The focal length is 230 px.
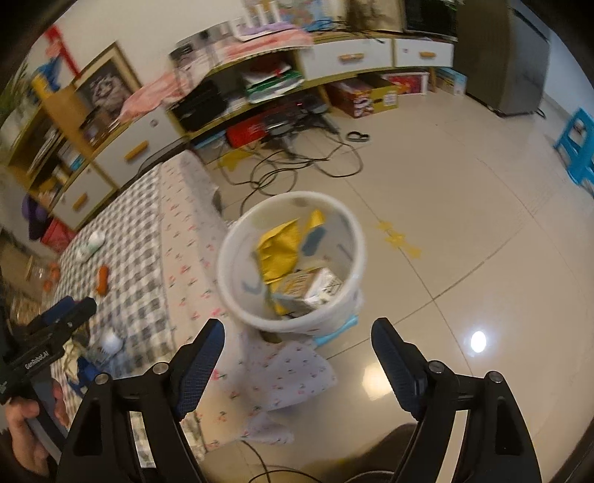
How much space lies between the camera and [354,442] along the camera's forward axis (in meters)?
0.41

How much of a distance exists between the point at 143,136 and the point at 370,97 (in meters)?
1.01

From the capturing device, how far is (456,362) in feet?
1.41

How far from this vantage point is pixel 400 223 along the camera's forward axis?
63.1 cm

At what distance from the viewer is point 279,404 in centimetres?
23.6

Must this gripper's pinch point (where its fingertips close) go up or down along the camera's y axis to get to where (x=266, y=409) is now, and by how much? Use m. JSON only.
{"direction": "down", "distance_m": 0.130}

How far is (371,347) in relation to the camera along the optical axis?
50.2 cm

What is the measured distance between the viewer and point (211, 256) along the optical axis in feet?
1.12

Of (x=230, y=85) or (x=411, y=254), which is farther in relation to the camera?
(x=230, y=85)

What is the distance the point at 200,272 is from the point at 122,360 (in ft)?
0.66

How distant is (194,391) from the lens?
0.07 m

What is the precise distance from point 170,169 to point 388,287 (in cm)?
62.4

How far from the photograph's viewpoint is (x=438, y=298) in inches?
20.16

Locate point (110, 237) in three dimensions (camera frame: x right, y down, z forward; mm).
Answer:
(-439, -52, 402)

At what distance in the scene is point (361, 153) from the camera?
2.603 feet

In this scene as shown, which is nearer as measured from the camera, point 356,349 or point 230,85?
point 356,349

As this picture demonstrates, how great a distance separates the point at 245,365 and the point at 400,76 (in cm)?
142.1

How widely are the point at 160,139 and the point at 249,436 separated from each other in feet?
3.30

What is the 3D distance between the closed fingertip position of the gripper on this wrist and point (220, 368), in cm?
16.0

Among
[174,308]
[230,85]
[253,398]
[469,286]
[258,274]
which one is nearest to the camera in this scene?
[253,398]

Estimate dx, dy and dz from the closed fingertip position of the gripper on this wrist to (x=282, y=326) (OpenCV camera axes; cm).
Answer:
(-1.8, 3.6, 11.4)

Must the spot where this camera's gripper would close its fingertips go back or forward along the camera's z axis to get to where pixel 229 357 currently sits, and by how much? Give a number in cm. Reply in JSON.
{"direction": "forward", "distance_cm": 10.7}

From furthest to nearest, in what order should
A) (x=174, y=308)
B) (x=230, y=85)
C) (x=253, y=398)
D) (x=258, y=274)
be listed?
(x=230, y=85) > (x=258, y=274) > (x=174, y=308) > (x=253, y=398)

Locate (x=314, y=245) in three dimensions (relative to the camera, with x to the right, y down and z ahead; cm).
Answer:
(3.0, -2.9, 43.0)

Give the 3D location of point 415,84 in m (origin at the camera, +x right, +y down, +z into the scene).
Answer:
(0.681, -1.020, 0.909)

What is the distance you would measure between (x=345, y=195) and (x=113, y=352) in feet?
2.41

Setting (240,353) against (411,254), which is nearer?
(240,353)
